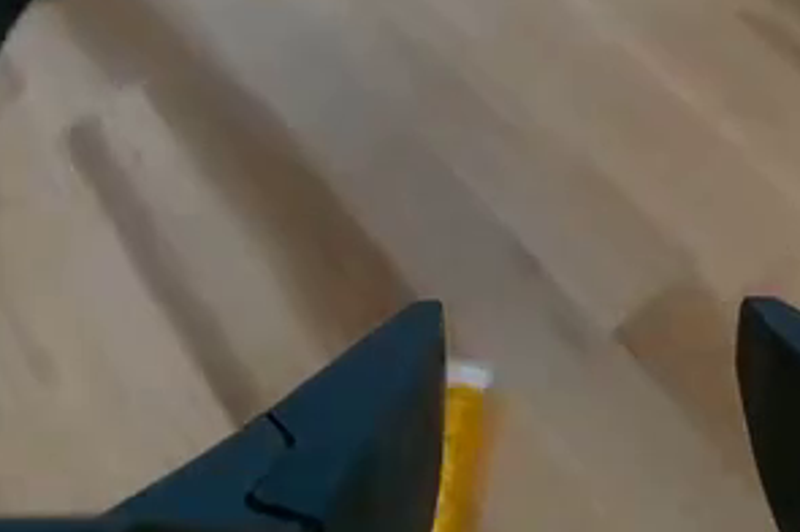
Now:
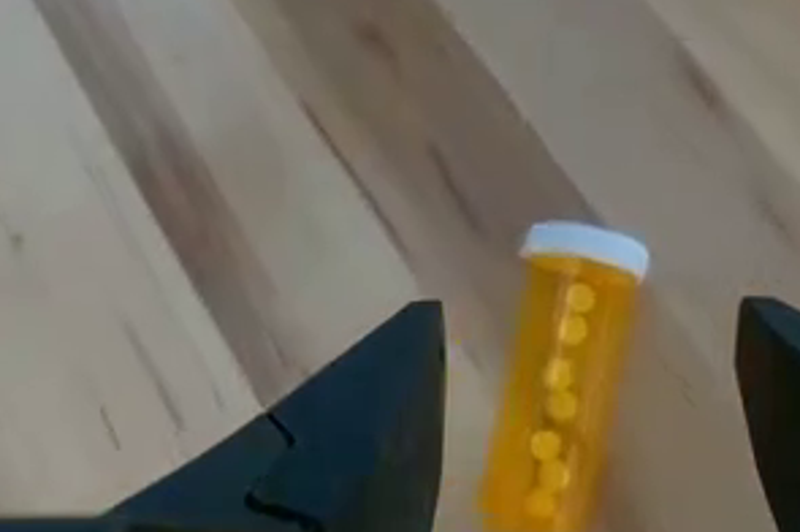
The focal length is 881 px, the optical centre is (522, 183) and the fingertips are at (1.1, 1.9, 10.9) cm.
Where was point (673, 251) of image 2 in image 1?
[516, 371]
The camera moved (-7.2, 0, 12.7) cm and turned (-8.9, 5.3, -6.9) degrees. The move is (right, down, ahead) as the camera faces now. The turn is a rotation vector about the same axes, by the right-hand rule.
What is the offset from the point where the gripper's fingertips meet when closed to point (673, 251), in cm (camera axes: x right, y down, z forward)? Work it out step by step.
Same point in image 1: (516, 371)
Lens distortion: small
Without the rotation = (516, 371) rotated by (8.9, -5.3, 6.9) degrees = (421, 225)
Shift in x = 421 - 673 = -252 px
Pixels from centre = 421 - 522 = -101 px
Depth = (focal length * move right - pixels from centre * move ahead) / shift = (881 * (-7.2) - (-101) * 12.7) / (-252) = (-6343.2 - (-1282.7)) / (-252) = -5060.5 / (-252) = 20.1 cm
Right of the camera = (x - centre x) * depth / focal length = (673 - 522) * 20.1 / 881 = 3.4 cm
Down from the camera = (y - centre y) * depth / focal length = (251 - 183) * 20.1 / 881 = 1.6 cm
From the fingertips = (right, down, depth) - fingertips = (3.4, 1.6, 20.1) - (1.1, 1.9, 10.9) = (2.3, -0.3, 9.2) cm
Between the fingers? no
